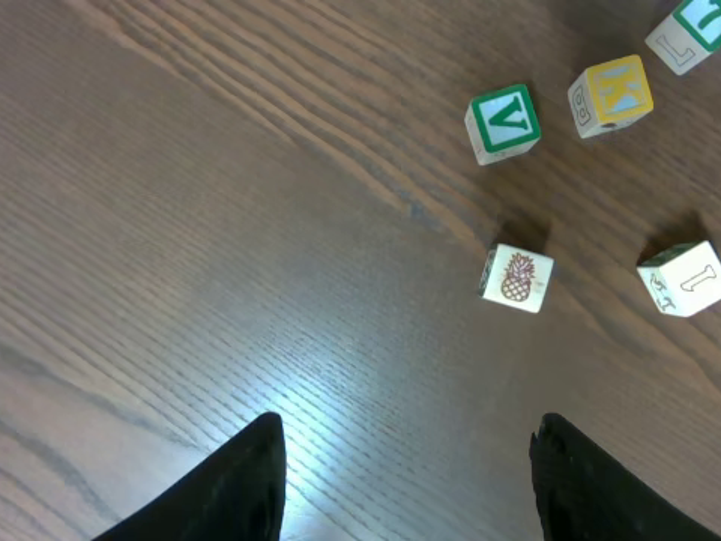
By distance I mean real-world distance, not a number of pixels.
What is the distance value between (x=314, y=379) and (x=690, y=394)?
218 mm

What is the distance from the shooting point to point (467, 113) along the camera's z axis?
10.24 inches

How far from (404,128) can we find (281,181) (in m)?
0.078

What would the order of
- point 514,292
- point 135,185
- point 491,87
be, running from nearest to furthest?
point 514,292
point 491,87
point 135,185

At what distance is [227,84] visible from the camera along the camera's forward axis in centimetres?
29.4

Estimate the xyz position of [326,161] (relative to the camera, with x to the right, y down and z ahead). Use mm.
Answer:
(-19, -63, 287)

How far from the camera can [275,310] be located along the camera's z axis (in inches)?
11.46

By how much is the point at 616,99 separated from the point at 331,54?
16.0 centimetres

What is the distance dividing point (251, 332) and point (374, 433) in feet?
0.305

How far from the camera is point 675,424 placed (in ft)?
0.869

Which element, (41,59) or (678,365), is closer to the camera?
(678,365)

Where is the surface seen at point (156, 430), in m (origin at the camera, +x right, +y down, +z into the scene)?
(-0.120, 0.095, 0.300)

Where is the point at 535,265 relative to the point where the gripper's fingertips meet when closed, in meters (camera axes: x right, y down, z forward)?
(0.082, -0.037, 0.149)

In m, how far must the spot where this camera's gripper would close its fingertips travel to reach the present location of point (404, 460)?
0.204

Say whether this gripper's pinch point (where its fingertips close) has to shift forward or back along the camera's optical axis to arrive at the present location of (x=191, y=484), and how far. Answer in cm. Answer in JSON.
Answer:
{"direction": "back", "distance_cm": 2.7}

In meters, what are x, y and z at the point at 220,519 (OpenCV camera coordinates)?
(-0.019, 0.034, 0.068)

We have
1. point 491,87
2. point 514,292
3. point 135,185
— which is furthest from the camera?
point 135,185

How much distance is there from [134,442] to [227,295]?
10.5 cm

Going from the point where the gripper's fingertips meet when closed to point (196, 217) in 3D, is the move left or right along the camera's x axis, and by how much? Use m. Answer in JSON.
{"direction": "left", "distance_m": 0.104}

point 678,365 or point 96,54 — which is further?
point 96,54

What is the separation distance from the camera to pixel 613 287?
0.269m

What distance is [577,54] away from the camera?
271 millimetres

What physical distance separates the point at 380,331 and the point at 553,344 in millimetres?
100

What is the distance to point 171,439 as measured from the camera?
11.76 inches

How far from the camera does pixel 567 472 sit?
0.075 m

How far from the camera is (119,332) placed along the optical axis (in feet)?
0.990
